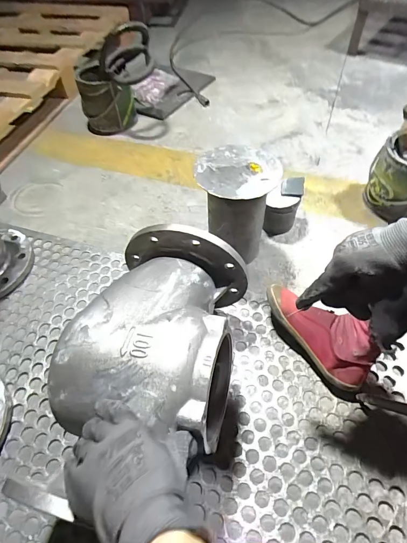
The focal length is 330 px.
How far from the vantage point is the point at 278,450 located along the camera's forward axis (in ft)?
1.649

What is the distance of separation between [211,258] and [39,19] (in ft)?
4.454

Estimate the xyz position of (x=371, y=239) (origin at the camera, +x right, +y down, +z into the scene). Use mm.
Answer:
(175, -33, 341)

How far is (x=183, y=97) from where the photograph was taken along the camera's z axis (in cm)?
111.7

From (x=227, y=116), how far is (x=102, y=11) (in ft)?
2.138

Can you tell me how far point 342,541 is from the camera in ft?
1.419

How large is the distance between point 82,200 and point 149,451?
72.6cm

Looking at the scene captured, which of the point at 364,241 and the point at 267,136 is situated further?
the point at 267,136

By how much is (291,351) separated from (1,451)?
19.83 inches

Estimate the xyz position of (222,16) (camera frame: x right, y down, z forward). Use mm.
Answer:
(75, -1024, 1314)

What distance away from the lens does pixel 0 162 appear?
91.1 cm

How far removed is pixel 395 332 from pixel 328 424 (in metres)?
0.181

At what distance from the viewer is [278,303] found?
587mm

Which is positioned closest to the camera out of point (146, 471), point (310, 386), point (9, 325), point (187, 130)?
point (146, 471)

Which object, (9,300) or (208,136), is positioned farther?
(208,136)

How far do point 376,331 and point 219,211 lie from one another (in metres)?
0.329

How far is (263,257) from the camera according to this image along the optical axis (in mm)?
734

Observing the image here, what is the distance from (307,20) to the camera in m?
1.355

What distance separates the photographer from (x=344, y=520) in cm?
44.7

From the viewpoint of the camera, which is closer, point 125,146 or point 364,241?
point 364,241

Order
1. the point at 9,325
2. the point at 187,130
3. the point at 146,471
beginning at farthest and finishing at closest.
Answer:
1. the point at 187,130
2. the point at 9,325
3. the point at 146,471

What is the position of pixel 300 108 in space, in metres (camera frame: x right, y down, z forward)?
(0.315, -0.531, 1.067)

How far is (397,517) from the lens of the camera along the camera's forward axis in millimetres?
443
